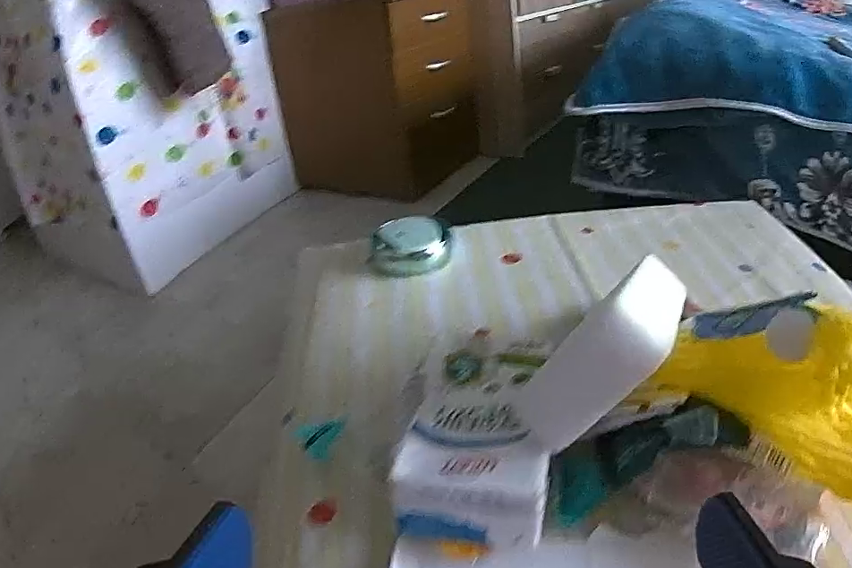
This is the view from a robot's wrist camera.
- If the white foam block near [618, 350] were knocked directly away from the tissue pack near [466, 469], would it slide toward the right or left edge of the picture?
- right
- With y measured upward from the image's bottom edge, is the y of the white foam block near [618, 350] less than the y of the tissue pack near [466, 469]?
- no
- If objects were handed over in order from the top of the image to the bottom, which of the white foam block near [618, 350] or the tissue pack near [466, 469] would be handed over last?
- the tissue pack
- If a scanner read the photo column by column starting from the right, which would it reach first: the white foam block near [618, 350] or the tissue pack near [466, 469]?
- the white foam block
